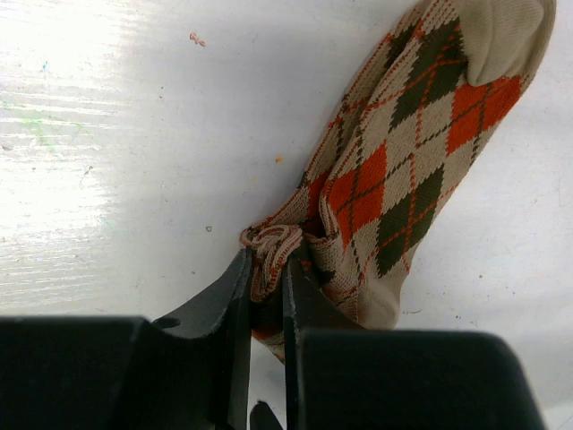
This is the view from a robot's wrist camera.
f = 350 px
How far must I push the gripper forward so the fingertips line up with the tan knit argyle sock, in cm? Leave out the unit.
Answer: 5.3
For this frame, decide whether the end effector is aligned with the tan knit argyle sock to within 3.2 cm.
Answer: no
